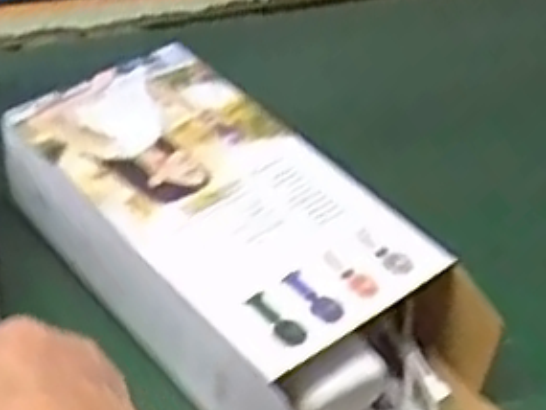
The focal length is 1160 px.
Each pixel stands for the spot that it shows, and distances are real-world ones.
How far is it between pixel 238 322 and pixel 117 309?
80mm

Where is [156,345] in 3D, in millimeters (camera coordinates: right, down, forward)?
(-49, 60, 486)

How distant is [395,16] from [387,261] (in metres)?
0.242

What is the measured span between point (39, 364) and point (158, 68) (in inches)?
8.98

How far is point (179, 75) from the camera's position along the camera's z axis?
0.550 metres

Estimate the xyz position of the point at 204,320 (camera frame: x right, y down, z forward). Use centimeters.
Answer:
(-2.7, 4.5, 44.8)

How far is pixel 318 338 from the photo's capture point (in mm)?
441

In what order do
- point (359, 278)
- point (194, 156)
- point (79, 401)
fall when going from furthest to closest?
point (194, 156) > point (359, 278) > point (79, 401)

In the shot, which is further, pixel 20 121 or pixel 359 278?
pixel 20 121

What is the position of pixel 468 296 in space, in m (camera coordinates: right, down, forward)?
(0.078, 0.037, 0.464)

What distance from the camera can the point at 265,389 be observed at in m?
0.428

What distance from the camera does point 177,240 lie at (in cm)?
47.4

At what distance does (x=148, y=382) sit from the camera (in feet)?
1.609

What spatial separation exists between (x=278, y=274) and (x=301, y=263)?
12mm

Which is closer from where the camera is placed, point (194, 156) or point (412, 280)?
point (412, 280)

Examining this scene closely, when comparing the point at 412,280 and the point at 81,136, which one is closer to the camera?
the point at 412,280

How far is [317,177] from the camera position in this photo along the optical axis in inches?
19.76

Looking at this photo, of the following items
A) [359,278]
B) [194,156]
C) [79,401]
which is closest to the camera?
[79,401]

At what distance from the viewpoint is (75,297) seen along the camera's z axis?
0.517 meters

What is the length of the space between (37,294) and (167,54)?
0.133 metres

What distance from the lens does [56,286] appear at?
522 millimetres

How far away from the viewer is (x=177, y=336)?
1.539ft
